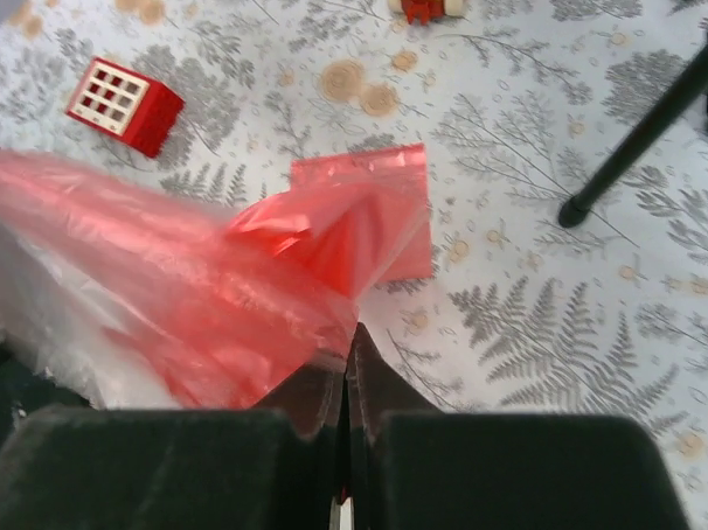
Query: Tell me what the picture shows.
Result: A dark gripper is at a red and clear plastic item above a pale surface with a fern and plant pattern, with a small red box with a cream grid top and a thin black rod nearby.
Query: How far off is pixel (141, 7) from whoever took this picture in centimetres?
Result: 48.1 cm
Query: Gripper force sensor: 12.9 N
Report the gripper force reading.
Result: The gripper force reading is 12.9 N.
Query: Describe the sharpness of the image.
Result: Slightly soft and blurry
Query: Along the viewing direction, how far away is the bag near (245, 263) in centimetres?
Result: 12.2 cm
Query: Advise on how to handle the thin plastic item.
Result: Grip it gently and move it slowly so that it doesn't tear or snag.
